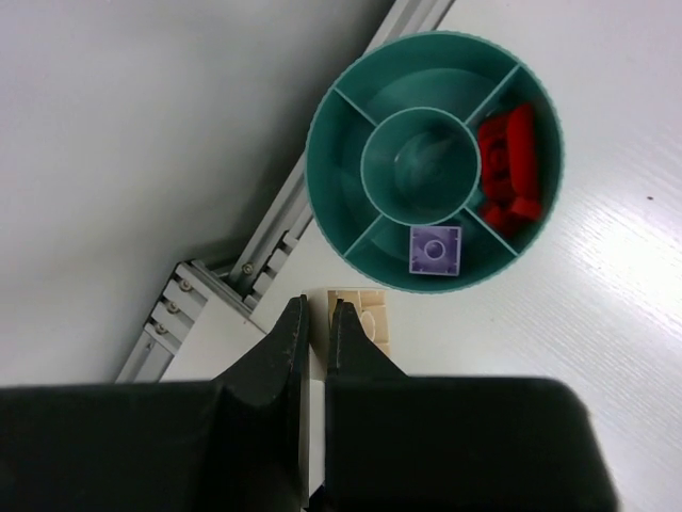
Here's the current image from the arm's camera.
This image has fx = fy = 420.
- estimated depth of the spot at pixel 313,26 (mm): 353
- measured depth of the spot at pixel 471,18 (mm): 302
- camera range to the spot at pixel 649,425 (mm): 311
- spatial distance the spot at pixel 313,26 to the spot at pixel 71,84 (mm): 209
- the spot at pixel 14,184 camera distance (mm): 226
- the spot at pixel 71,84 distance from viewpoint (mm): 216
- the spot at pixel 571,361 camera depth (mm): 320
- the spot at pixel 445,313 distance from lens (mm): 343
